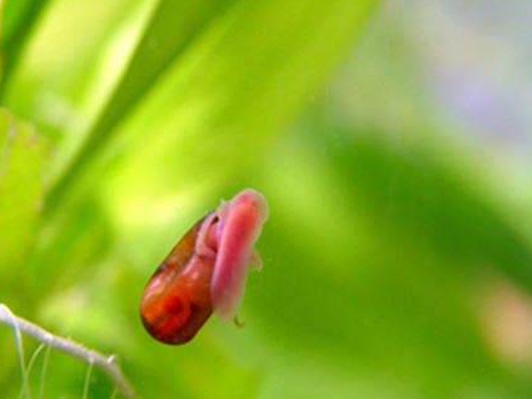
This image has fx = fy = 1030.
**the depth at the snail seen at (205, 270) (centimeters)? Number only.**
10.4

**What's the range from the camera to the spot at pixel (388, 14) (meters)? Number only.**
0.113

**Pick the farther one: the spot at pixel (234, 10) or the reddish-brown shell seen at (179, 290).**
spot at pixel (234, 10)

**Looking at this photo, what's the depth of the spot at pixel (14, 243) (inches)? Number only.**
5.2

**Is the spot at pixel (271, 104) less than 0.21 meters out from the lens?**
Yep

